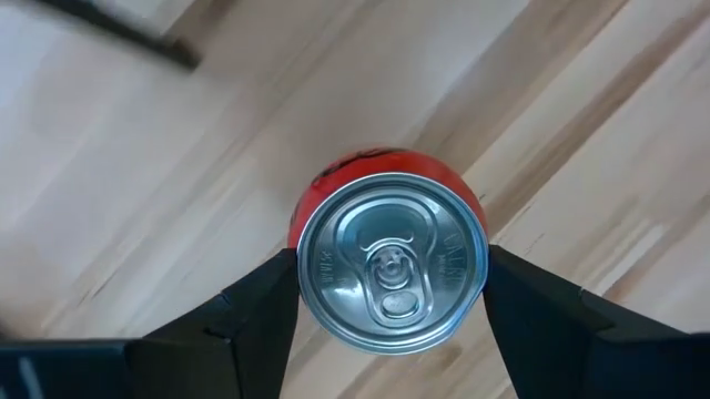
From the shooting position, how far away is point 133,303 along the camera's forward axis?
0.218 metres

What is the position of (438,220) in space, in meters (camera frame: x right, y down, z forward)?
(0.023, 0.005, 0.101)

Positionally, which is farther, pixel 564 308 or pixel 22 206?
pixel 22 206

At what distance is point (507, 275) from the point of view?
0.286 ft

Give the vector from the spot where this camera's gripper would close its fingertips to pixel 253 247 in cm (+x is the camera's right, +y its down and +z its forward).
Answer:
(-7.3, 0.8, 10.8)

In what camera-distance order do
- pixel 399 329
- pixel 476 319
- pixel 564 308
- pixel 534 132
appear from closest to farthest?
pixel 564 308, pixel 399 329, pixel 534 132, pixel 476 319

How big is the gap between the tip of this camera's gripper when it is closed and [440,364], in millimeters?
167

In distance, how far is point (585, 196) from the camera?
22.8 centimetres

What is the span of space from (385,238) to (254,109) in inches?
5.41

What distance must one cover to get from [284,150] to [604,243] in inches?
8.46

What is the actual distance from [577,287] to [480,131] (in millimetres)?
154

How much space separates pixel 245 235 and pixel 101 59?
0.123m

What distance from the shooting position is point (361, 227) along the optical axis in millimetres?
101

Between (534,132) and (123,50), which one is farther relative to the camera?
(534,132)

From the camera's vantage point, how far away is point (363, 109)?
0.682 ft

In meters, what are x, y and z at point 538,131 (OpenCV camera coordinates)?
(0.111, -0.044, 0.218)

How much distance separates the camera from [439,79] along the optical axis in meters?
0.208

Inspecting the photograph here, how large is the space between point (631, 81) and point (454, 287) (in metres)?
0.208

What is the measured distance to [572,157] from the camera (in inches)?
8.78

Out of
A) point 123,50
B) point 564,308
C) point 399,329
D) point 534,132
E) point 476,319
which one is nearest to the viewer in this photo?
point 564,308

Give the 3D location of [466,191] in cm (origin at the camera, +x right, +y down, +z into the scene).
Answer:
(3.2, -0.3, 10.5)

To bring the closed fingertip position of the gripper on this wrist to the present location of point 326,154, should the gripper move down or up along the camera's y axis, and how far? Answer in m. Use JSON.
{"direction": "up", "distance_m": 0.047}

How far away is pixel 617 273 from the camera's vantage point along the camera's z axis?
0.240m

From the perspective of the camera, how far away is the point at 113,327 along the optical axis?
22.0 cm

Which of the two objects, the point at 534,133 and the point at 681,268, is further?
the point at 681,268

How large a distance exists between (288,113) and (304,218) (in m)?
0.119

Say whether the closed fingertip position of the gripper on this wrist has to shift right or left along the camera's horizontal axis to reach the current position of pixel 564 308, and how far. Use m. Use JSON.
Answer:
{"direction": "right", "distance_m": 0.029}
